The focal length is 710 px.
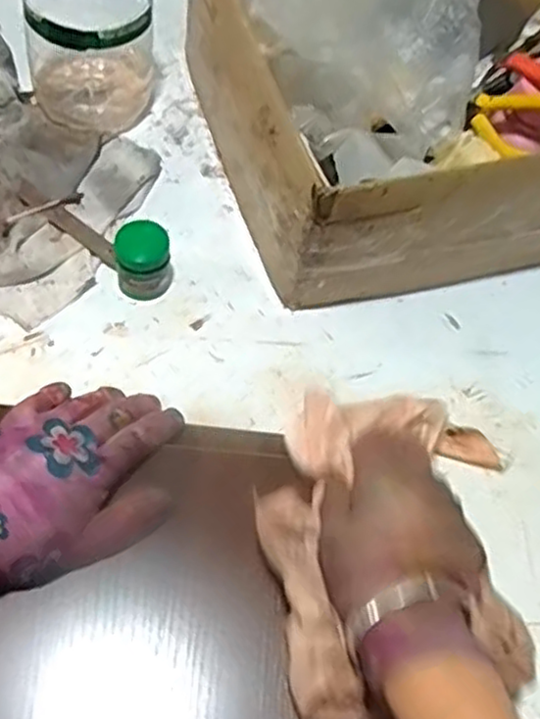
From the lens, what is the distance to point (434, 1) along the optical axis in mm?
542

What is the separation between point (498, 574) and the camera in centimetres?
46.3

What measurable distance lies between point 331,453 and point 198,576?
109 millimetres

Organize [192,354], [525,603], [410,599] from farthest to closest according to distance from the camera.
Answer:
[192,354] → [525,603] → [410,599]

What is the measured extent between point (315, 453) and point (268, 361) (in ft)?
0.402

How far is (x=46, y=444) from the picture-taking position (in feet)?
1.295

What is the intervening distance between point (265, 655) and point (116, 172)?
402mm

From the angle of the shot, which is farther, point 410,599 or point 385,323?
point 385,323

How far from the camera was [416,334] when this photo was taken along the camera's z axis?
0.560m

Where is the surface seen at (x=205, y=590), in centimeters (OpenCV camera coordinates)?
(-3.8, 13.8, 40.5)

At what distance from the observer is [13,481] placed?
1.216 ft

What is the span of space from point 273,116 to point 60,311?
20.6 cm

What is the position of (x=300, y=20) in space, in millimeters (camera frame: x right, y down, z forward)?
(17, -214, 491)

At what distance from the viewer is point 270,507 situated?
394 millimetres

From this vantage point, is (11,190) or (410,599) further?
(11,190)

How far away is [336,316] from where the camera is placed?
561mm

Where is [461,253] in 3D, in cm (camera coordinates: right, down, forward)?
(13.8, -7.5, 55.6)

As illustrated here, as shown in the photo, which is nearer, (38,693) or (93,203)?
(38,693)

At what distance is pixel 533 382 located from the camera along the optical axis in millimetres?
560

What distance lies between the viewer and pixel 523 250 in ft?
1.914

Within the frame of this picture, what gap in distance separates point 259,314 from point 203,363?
0.205ft

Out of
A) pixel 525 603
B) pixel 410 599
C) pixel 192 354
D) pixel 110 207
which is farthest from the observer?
pixel 110 207

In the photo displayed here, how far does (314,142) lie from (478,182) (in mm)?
113
